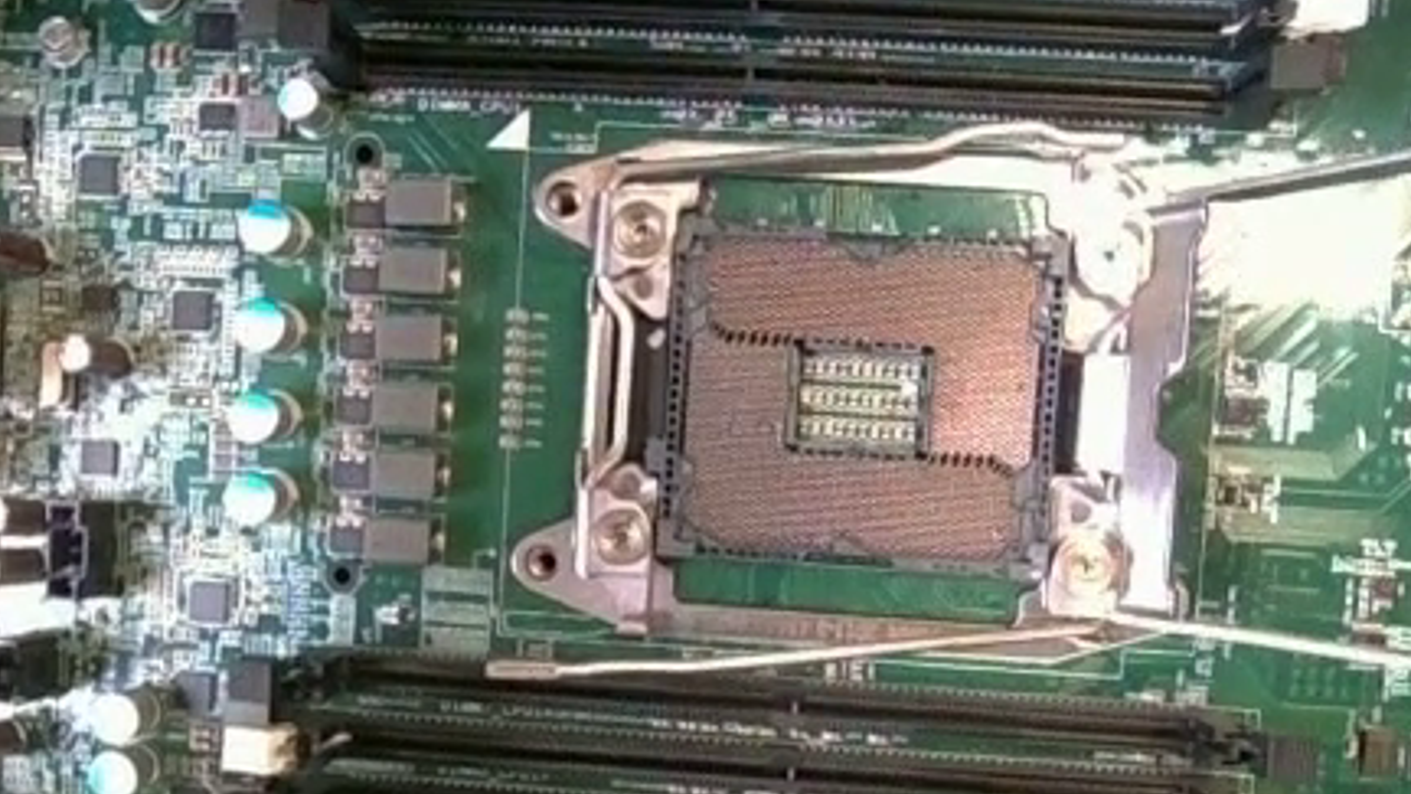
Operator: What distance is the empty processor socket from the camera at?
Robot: The depth at the empty processor socket is 196 mm.
